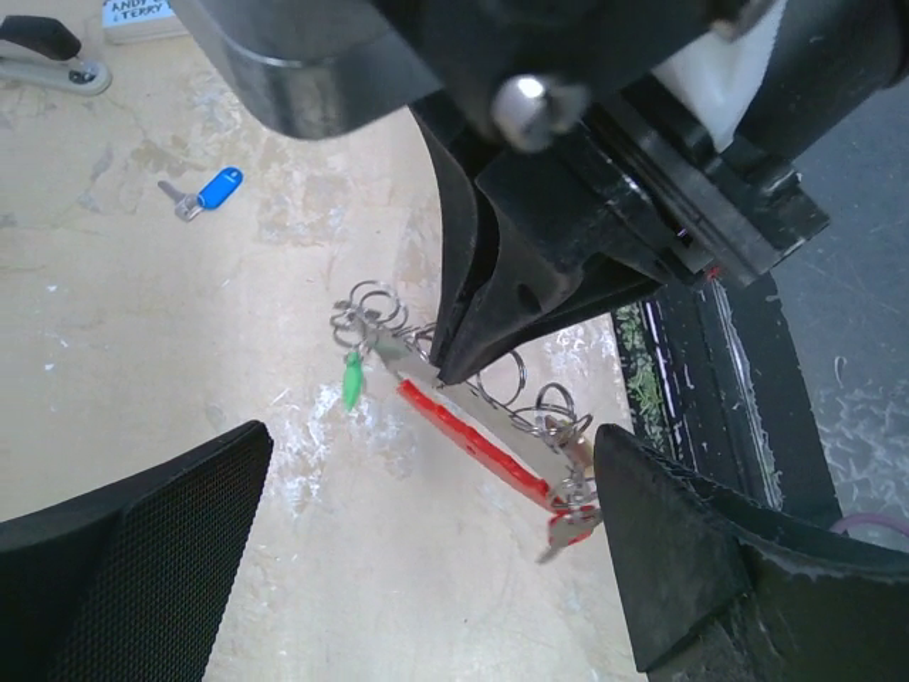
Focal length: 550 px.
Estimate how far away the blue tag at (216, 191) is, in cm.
50.5
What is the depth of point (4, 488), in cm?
42.7
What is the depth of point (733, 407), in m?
0.439
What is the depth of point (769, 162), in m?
0.080
